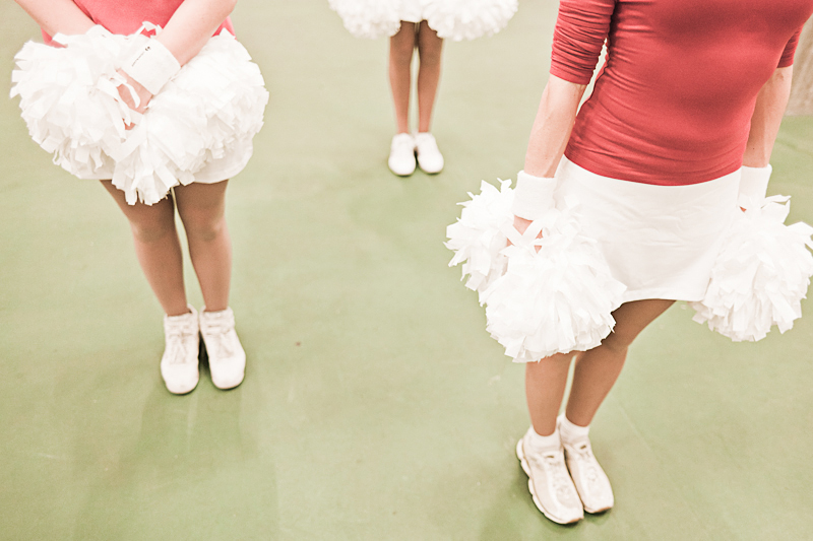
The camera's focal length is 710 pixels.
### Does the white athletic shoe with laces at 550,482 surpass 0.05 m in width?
yes

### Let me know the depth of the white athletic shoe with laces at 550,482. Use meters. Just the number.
1.52

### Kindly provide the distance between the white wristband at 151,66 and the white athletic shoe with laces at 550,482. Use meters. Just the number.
1.14

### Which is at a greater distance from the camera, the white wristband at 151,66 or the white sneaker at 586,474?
white sneaker

